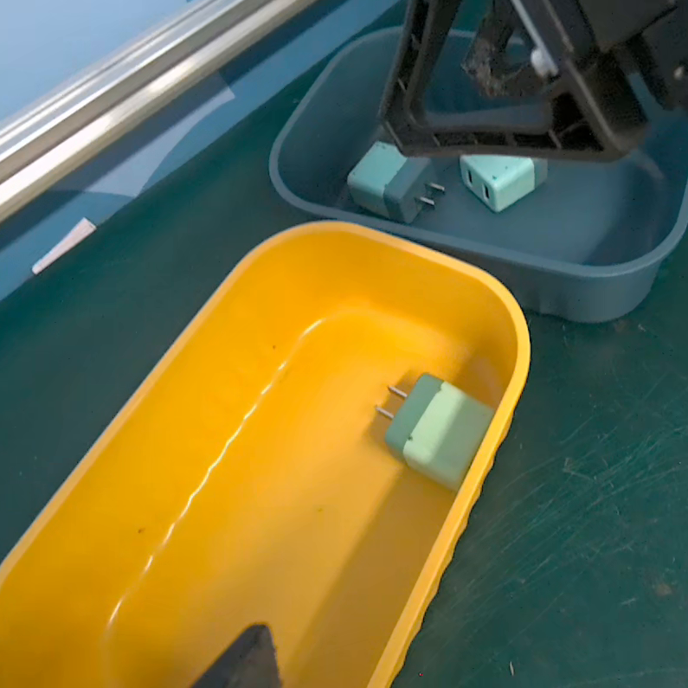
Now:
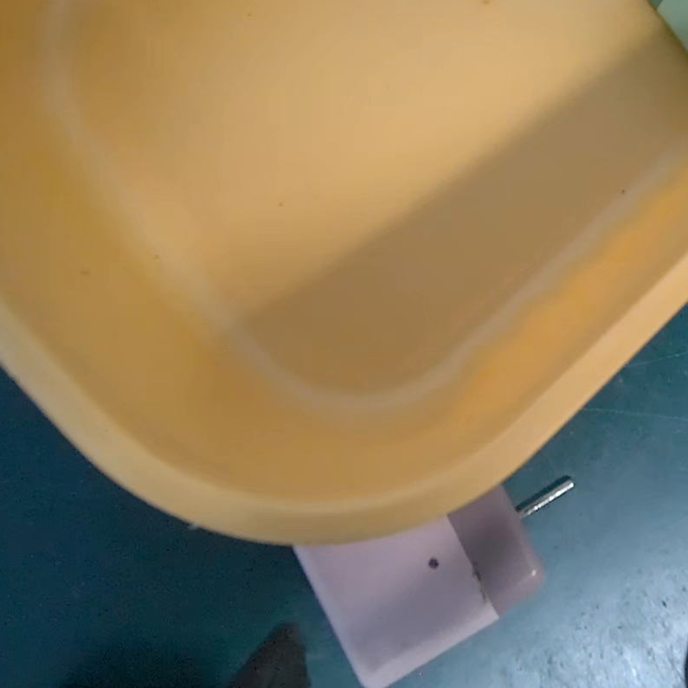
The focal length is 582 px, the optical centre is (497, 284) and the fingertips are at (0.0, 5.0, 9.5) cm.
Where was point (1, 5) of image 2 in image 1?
[74, 660]
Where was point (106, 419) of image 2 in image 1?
out of view
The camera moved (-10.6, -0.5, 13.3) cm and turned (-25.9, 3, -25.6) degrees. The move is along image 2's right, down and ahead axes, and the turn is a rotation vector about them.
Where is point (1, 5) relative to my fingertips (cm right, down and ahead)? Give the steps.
Match in image 1: (74, 660)
Lens distortion: small, but non-square pixels can throw off triangulation
Depth by eye ≈ 12.5 cm
Right of the camera ≈ -10.7 cm
Down from the camera ≈ -5.7 cm
From the fingertips = (right, down, depth) - fingertips = (-10.7, -5.7, 12.5) - (0.0, 5.0, 9.5) = (-10.7, -10.7, 3.0) cm
Is that point where the fingertips would close? no
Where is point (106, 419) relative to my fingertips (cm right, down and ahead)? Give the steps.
Match in image 1: out of view, so can't triangulate
Depth by eye ≈ 8.7 cm
Right of the camera = (x - centre x) × depth / focal length = (106 - 497) × 8.7 / 582 = -5.8 cm
Down from the camera = (y - centre y) × depth / focal length = (419 - 284) × 8.7 / 582 = 2.0 cm
From the fingertips = (right, down, depth) - fingertips = (-5.8, 2.0, 8.7) - (0.0, 5.0, 9.5) = (-5.8, -3.0, -0.8) cm
Is that point where the fingertips would close? no
